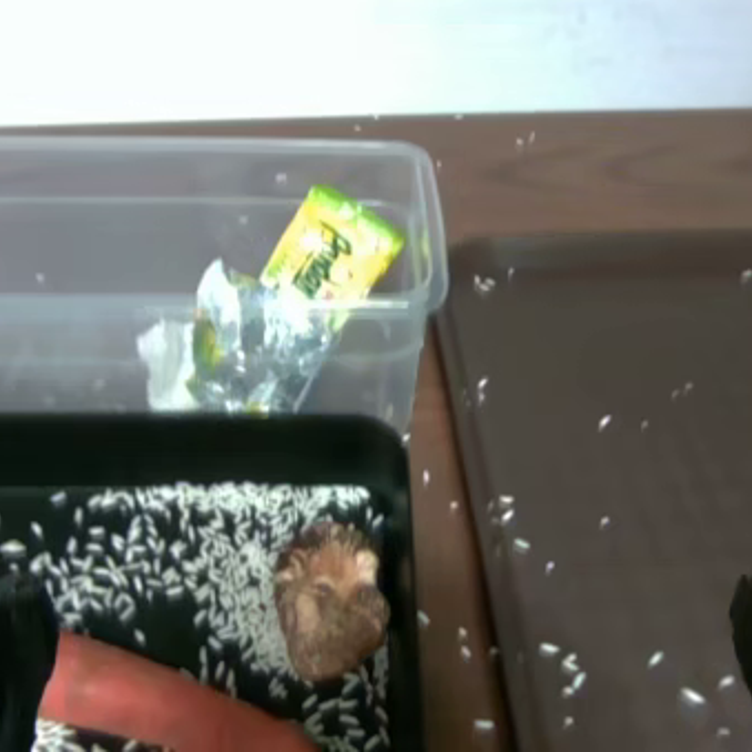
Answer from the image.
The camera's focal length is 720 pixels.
Straight-line distance, gripper fingertips to the carrot?
A: 88 millimeters
B: 390 millimeters
C: 820 millimeters
D: 185 millimeters
D

